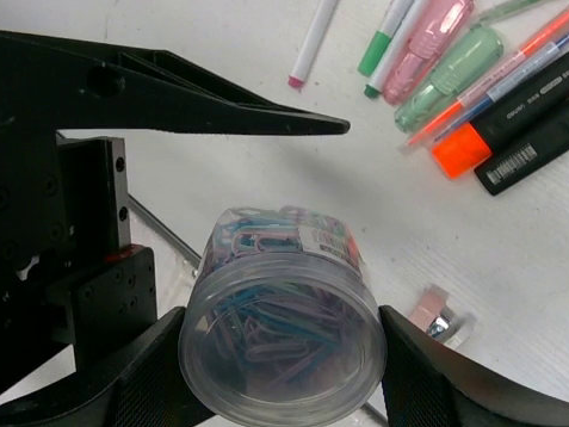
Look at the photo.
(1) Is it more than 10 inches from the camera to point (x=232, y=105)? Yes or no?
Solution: no
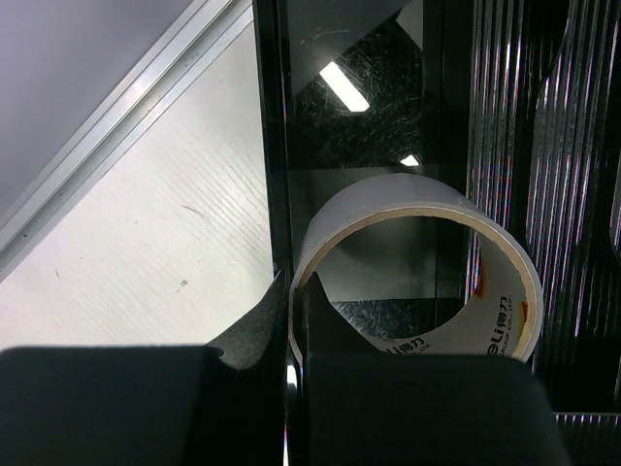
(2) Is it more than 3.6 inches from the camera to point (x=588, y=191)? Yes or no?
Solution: yes
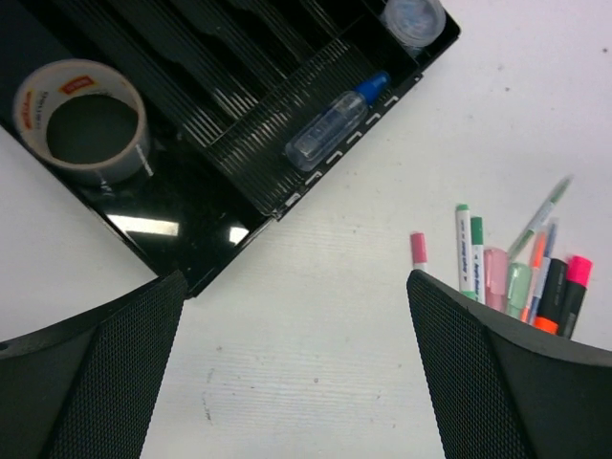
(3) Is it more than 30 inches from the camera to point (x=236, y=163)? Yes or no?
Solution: no
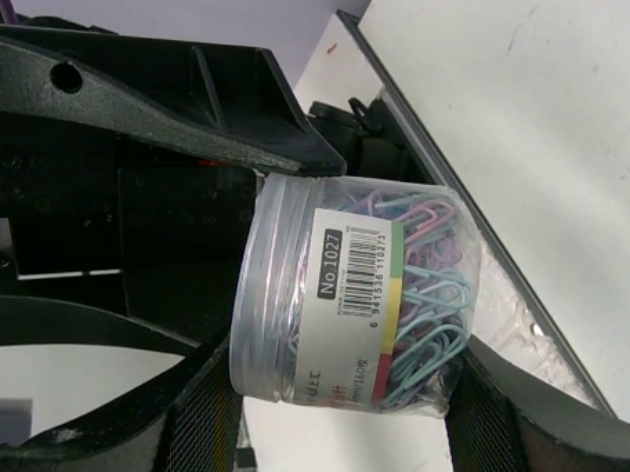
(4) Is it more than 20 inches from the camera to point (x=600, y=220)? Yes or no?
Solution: no
